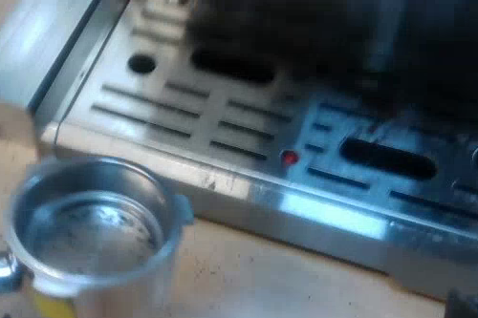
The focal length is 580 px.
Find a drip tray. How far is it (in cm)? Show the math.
Position in the image: (327, 165)
Edge pixels: (277, 238), (327, 78)
Size in pixels = √((327 - 277)² + (238 - 78)²) = 168 px
Physical size ≈ 10.4 cm
Distance from the camera = focal length · physical size / size in pixels = 580 · 10.4 / 168 = 35.9 cm
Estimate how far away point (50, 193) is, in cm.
22.6
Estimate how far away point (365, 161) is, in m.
0.342
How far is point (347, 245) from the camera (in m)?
0.348
